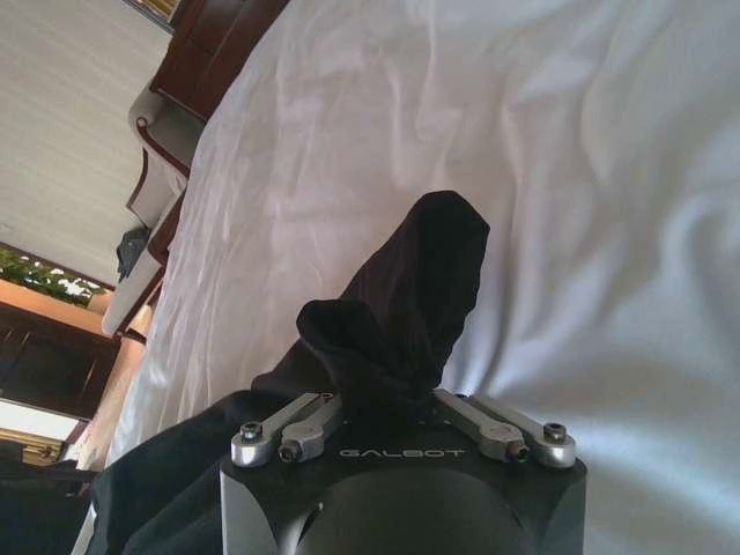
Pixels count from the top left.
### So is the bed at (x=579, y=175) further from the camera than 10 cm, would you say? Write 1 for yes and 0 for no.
1

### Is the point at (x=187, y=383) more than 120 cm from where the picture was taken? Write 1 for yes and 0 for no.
0

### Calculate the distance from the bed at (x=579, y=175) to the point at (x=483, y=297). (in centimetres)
8

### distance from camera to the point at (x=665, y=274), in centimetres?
18

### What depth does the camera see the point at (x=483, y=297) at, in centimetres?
24

